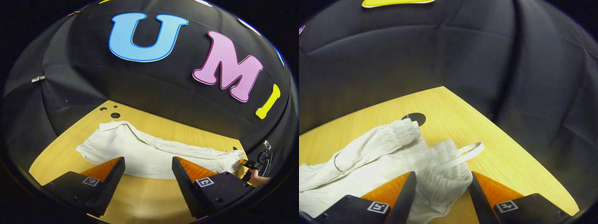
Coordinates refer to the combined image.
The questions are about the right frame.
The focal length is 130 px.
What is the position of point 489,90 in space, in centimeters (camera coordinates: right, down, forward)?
(17.3, -10.6, 50.3)

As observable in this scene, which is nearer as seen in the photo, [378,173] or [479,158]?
[378,173]

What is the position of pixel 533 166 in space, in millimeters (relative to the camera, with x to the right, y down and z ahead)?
(162, 110, 171)

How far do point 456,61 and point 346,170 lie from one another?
414mm

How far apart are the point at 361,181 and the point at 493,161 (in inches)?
8.60

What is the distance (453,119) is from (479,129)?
0.230 ft

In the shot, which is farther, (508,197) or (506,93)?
(506,93)

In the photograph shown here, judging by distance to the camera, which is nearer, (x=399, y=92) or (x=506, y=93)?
(x=399, y=92)

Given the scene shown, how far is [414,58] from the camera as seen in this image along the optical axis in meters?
0.295

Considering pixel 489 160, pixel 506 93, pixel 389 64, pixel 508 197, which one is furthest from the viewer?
pixel 506 93

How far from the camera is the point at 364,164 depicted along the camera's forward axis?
14.6 centimetres

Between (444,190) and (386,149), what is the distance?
0.369 feet

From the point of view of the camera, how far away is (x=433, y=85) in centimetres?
40.0

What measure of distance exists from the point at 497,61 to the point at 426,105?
336 millimetres

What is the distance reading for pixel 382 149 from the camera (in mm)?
165

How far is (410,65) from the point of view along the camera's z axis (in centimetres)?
30.9

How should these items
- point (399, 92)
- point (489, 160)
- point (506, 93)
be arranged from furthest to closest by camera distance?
point (506, 93), point (399, 92), point (489, 160)

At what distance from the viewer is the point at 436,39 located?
0.275 m

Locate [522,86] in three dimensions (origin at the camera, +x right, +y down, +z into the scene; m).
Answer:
(0.286, -0.117, 0.412)

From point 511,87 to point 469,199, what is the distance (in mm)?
463

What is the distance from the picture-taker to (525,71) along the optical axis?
38.6 cm

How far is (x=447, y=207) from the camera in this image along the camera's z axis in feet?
0.341

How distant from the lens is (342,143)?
0.696 feet
